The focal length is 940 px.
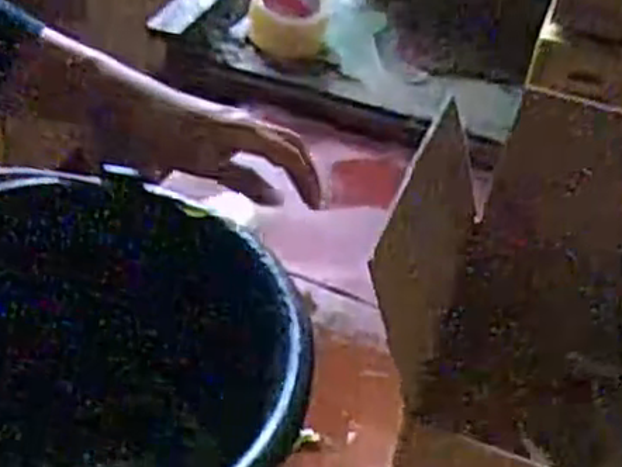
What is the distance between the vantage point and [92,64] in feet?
2.140

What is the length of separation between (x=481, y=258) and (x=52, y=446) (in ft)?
1.291

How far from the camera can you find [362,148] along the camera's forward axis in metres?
1.071

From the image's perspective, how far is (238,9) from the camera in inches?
47.12

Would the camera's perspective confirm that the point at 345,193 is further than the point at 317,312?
Yes

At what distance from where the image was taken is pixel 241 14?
1.198 metres

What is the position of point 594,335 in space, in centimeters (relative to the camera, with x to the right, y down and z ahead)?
(22.5, 8.1, 75.4)

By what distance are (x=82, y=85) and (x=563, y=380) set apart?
1.437ft

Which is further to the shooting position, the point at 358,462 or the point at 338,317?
the point at 338,317

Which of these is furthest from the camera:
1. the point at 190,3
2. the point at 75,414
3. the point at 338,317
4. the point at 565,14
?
the point at 190,3

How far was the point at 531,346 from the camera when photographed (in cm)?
77.2

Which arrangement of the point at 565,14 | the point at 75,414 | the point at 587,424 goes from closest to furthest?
the point at 75,414 → the point at 587,424 → the point at 565,14

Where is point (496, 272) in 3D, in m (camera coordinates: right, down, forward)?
(0.153, 0.032, 0.788)

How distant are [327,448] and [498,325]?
17.5 centimetres

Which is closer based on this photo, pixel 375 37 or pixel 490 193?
pixel 490 193

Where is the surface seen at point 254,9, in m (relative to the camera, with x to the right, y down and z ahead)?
(-0.073, -0.285, 1.203)

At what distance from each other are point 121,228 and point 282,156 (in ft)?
0.504

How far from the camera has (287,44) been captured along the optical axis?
3.908 ft

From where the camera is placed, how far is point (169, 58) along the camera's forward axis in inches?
45.20

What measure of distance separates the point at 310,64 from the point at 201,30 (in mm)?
142

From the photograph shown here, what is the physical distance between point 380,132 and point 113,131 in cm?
48.4

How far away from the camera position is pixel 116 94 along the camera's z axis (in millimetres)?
658

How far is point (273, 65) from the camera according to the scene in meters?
1.172
